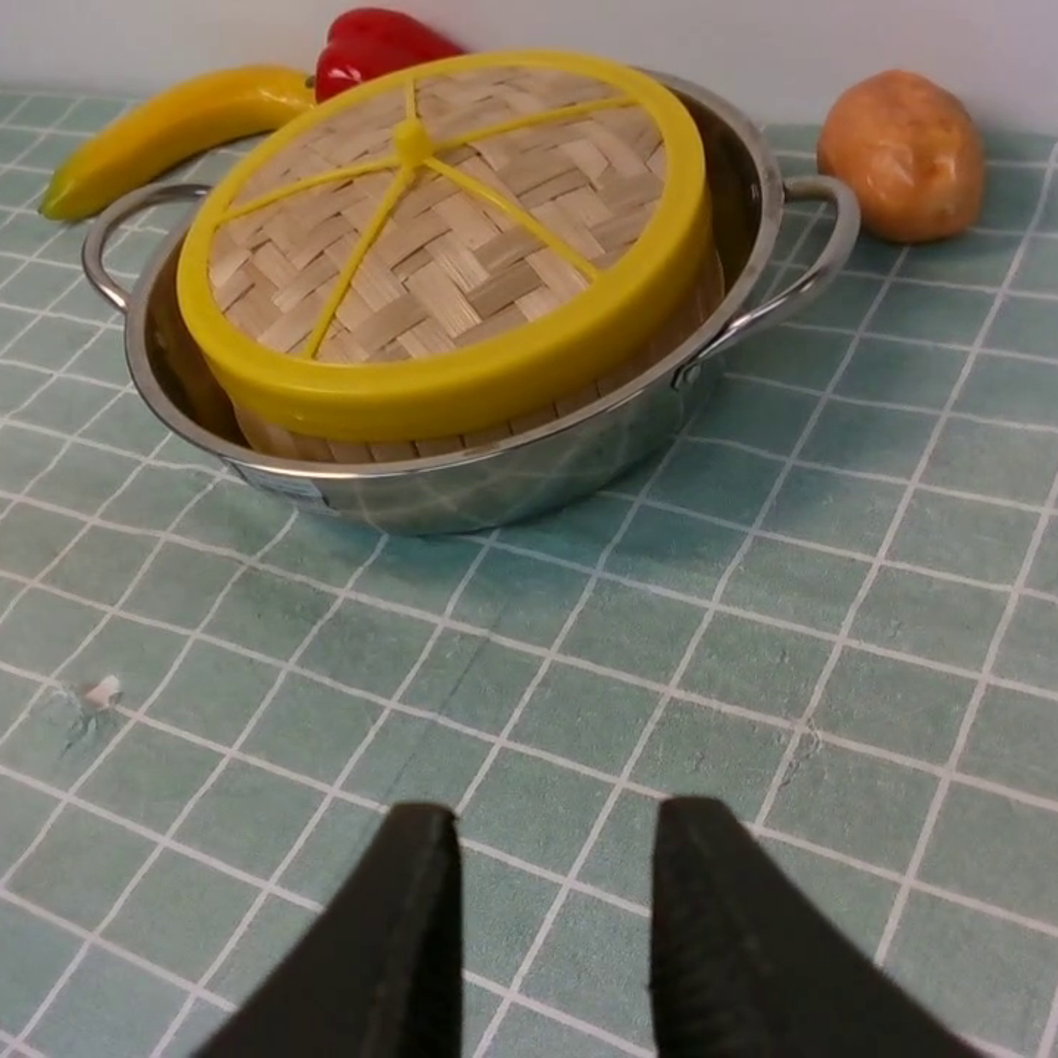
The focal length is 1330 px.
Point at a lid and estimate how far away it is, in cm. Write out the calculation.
Pixel: (448, 240)
Endpoints: (197, 343), (702, 150)
Size in the image = sqrt((702 - 197)**2 + (343 - 150)**2) = 541 px
Physical size ~ 21.2 cm
Depth = focal length * physical size / size in the image = 1330 * 21.2 / 541 = 52.1 cm
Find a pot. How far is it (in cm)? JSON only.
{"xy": [468, 490], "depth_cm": 48.4}
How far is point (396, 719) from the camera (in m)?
0.488
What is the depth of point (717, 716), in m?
0.454
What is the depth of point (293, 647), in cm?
52.5
